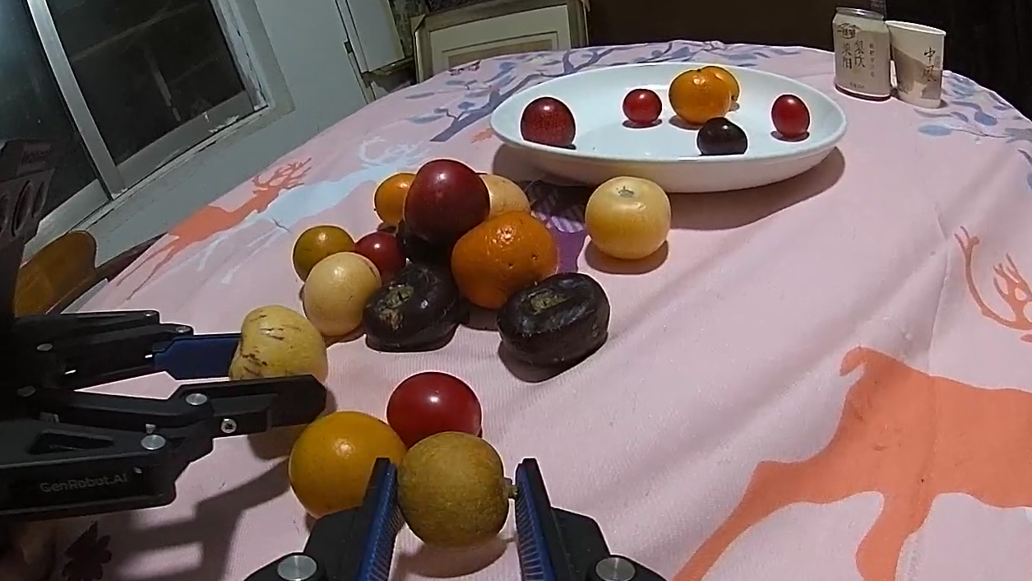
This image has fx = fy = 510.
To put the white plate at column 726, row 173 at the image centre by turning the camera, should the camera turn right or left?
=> Right
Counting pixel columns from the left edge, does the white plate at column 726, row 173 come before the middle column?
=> No
